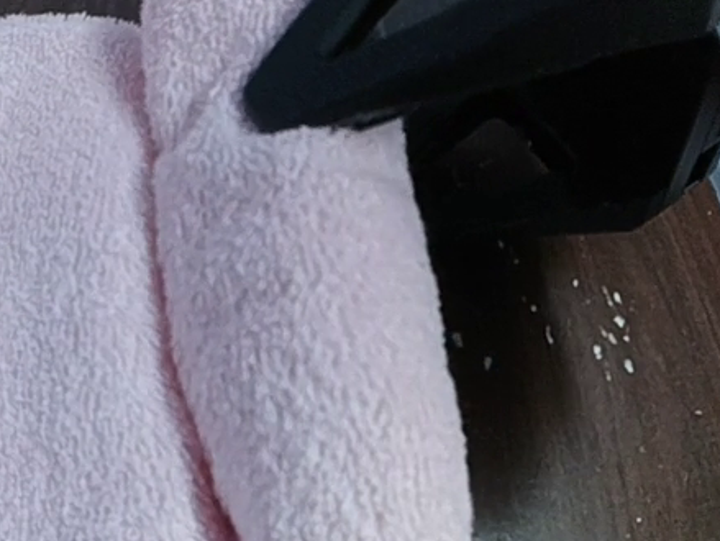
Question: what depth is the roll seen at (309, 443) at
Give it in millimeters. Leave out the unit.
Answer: 72

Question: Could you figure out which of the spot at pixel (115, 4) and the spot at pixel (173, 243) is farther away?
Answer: spot at pixel (115, 4)

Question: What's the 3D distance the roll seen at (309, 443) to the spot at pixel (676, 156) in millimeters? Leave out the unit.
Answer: 96

